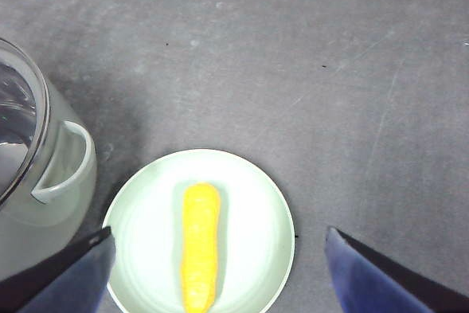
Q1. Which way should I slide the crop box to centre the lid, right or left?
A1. left

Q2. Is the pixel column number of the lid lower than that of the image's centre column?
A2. yes

